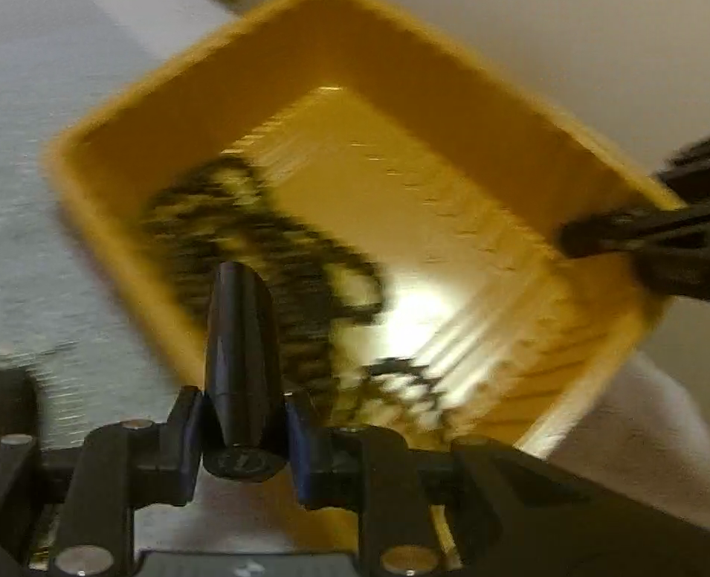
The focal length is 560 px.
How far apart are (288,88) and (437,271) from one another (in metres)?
0.154

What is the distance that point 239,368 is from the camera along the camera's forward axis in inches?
5.10

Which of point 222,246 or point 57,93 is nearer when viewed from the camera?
point 222,246

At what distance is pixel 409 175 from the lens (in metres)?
0.319

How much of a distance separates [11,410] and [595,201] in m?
0.277

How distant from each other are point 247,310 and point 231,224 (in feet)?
0.528

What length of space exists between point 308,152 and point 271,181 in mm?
31

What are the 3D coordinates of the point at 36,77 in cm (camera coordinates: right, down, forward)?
(-25.6, -17.6, 37.5)

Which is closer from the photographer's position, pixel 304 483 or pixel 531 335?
pixel 304 483

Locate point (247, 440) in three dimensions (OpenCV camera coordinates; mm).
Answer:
(-23, 33, 115)

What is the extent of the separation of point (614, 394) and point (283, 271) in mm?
223

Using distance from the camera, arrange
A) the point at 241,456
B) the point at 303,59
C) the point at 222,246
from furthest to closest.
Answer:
the point at 303,59 → the point at 222,246 → the point at 241,456

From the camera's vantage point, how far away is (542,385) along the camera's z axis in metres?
0.239

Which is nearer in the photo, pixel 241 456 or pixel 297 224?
pixel 241 456

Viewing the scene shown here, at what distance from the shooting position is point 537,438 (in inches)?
7.15

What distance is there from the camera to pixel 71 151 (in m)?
0.260

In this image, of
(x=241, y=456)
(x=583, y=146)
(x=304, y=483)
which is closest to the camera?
(x=304, y=483)

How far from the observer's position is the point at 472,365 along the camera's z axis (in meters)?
0.263

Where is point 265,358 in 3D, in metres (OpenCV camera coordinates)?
(-0.022, 0.017, 0.135)

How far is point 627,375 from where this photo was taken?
0.335m

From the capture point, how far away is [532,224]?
0.294 m

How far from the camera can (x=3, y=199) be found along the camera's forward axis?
272 mm

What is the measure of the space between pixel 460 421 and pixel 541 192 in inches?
4.91
